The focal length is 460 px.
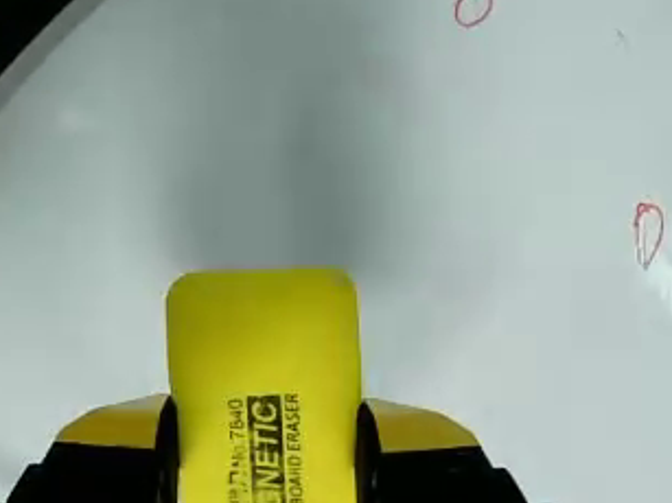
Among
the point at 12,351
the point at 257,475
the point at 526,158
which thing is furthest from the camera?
the point at 526,158

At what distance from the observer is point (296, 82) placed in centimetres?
19.4

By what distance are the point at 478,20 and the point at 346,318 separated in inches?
7.16

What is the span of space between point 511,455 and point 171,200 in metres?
0.198

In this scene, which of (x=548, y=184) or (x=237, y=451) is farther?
(x=548, y=184)

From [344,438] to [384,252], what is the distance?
0.342 ft

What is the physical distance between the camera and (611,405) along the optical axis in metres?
0.208

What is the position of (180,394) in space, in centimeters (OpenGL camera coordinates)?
(-3.4, -3.3, -9.8)

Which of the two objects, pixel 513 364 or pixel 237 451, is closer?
pixel 237 451

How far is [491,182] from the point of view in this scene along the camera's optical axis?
0.670 ft

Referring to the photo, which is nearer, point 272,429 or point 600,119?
point 272,429

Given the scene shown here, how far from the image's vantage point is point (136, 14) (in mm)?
186

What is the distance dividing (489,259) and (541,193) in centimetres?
4.4

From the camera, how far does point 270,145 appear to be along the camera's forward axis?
7.52 inches

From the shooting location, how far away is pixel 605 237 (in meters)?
0.212

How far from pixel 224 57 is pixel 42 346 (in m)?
0.155

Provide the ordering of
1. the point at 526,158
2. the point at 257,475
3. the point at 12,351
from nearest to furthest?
the point at 257,475 < the point at 12,351 < the point at 526,158

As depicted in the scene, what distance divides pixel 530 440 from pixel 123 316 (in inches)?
7.78

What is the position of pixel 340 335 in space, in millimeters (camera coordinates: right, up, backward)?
(1, -20, -108)

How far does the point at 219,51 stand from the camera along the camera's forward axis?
0.626ft

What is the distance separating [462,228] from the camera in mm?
201

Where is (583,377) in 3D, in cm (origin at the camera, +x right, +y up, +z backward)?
(12.7, -6.6, -20.6)

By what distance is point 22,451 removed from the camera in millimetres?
166
